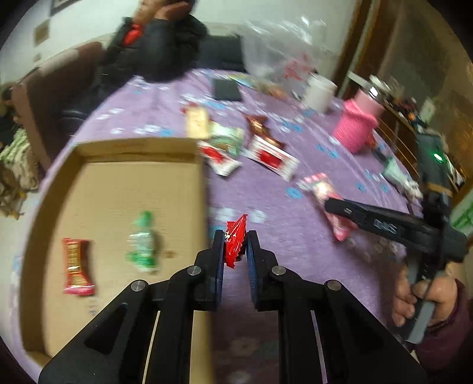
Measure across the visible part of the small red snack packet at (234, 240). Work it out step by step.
Real size ≈ 1.2 cm
Edge pixels: (224, 240), (244, 241)
Size in the image = √((244 − 224)² + (241 − 240)²) = 20 px
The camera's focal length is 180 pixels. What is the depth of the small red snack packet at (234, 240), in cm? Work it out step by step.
Depth = focal length × real size ÷ size in the image = 180 × 1.2 ÷ 20 = 10.8 cm
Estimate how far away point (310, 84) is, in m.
0.421
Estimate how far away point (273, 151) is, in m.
0.258
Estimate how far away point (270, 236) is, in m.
0.205
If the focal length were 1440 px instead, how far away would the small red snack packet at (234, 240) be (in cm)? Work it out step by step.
Depth = focal length × real size ÷ size in the image = 1440 × 1.2 ÷ 20 = 86.4 cm
